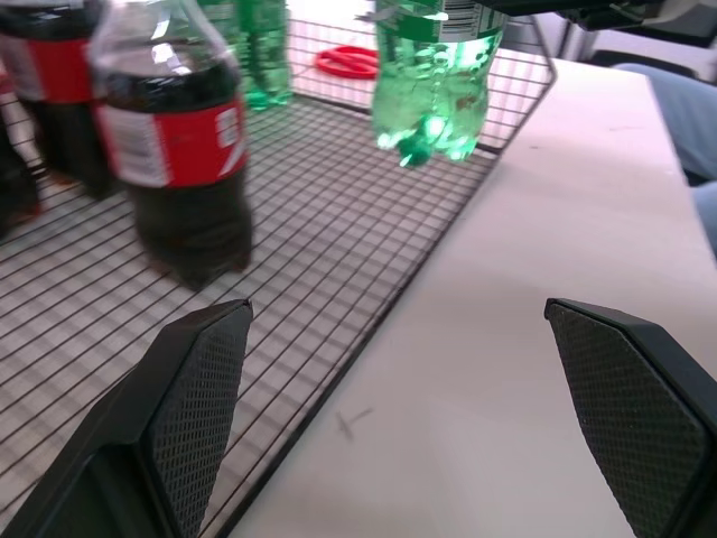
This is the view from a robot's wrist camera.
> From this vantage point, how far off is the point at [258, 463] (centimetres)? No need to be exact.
17
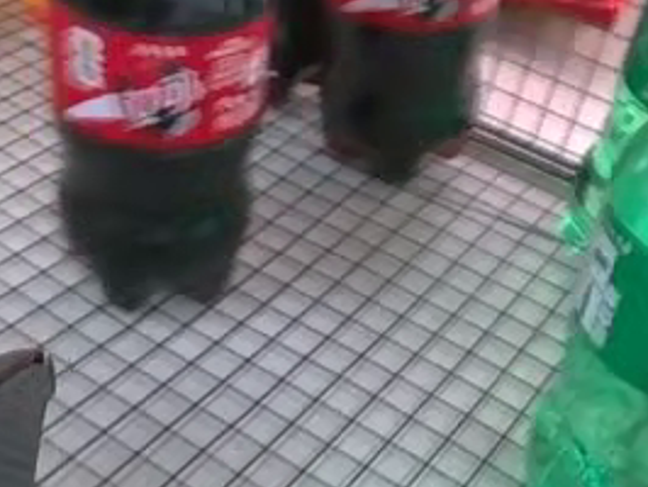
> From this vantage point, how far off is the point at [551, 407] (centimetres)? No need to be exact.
23
